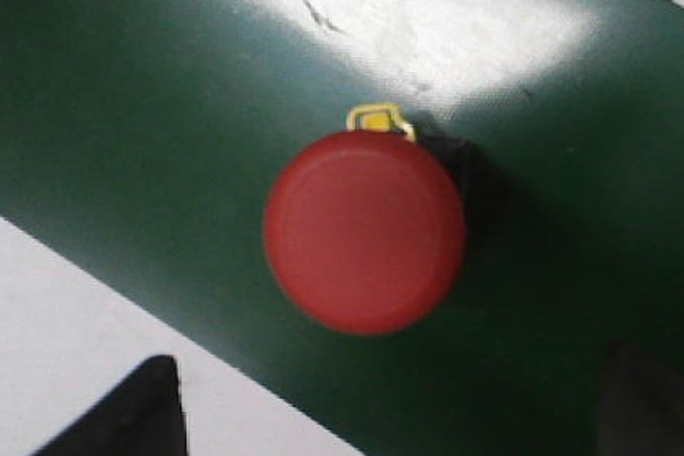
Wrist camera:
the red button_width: 0.035 meters
